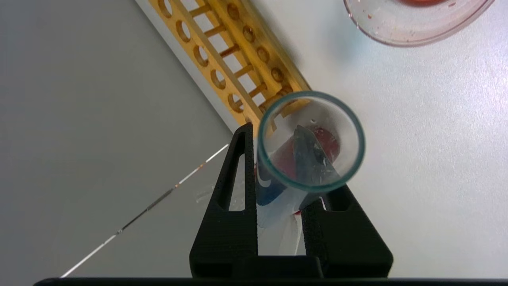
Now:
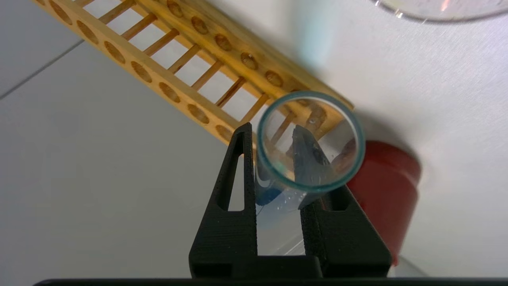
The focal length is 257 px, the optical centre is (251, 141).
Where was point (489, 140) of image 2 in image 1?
[388, 138]
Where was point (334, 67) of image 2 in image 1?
[310, 59]
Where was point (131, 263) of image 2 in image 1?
[79, 179]
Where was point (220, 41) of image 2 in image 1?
[230, 9]
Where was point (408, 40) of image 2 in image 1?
[362, 54]
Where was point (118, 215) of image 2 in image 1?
[78, 133]
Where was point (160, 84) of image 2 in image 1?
[177, 22]
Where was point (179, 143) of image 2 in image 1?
[155, 89]
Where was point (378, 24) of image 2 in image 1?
[347, 37]
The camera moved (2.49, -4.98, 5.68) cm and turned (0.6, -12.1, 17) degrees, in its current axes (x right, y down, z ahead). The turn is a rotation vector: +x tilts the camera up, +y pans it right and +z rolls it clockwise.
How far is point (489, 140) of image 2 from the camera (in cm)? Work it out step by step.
Match in image 1: (388, 138)
Lens distortion: small
Corrected for the turn = (388, 138) rotated by (-0.6, 12.1, -17) degrees = (459, 86)
Parallax in y = 86 - 140 = -54 px
Pixels from centre = 86 - 141 = -55 px
Depth = (focal length × move down - pixels from centre × move ahead) / parallax = (257 × (-4.98) - (-55) × 5.68) / (-54) = (-1279.86 - (-312.4)) / (-54) = -967.46 / (-54) = 17.9 cm
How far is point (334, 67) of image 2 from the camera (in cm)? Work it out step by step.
Match in image 1: (310, 59)
Lens distortion: small
Corrected for the turn = (310, 59) rotated by (-0.6, 12.1, -17) degrees = (341, 34)
Parallax in y = 34 - 67 = -33 px
Pixels from centre = 34 - 141 = -107 px
Depth = (focal length × move down - pixels from centre × move ahead) / parallax = (257 × (-4.98) - (-107) × 5.68) / (-33) = (-1279.86 - (-607.76)) / (-33) = -672.1 / (-33) = 20.4 cm
